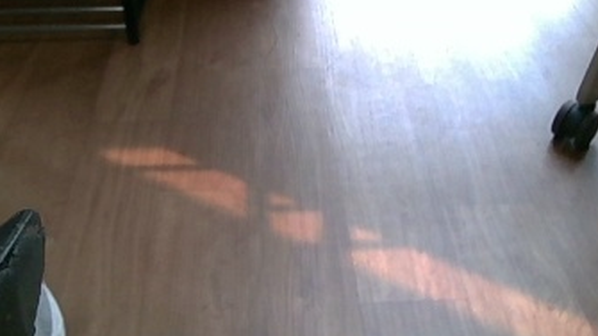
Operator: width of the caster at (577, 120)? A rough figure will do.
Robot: I'd say 5cm.
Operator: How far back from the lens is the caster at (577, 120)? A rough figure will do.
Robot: That's 89cm.
